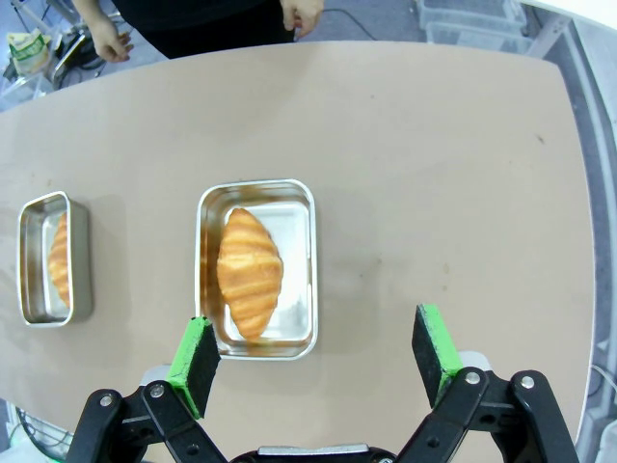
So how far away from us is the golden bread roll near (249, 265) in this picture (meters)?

0.357 m

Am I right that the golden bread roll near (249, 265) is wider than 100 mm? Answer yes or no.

no

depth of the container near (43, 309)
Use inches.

16.9 in

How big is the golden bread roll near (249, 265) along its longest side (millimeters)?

139 mm

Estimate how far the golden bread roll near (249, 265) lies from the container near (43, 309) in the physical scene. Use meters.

0.366 m

